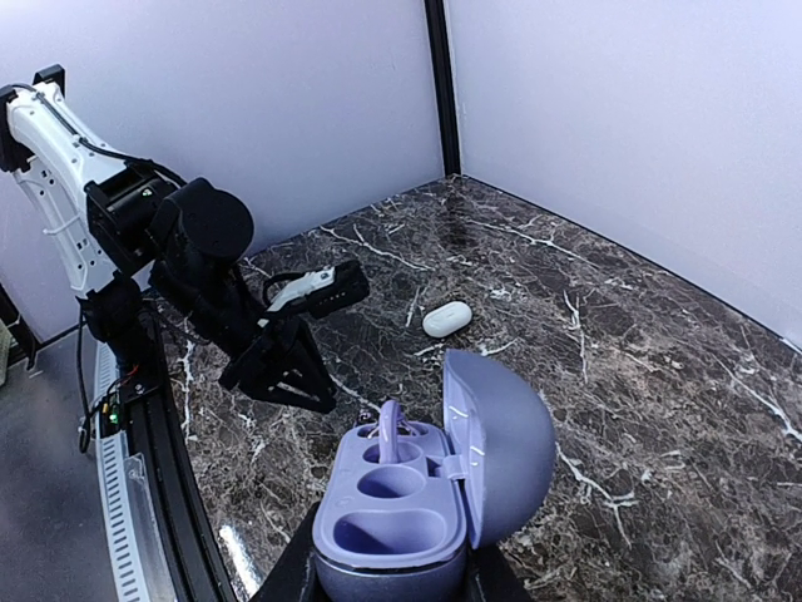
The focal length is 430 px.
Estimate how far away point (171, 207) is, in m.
0.28
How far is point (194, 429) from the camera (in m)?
0.47
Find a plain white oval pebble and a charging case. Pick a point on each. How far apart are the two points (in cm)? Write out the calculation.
Plain white oval pebble: at (447, 320), depth ~ 53.5 cm
Charging case: at (414, 503), depth ~ 7.2 cm
Difference in the image plane ~ 7.0 cm
Depth difference = 53.5 - 7.2 = 46.3 cm
Distance = sqrt(difference in the image plane**2 + depth difference**2) = sqrt(7.0**2 + 46.3**2) = 46.8 cm
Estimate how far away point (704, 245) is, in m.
0.52
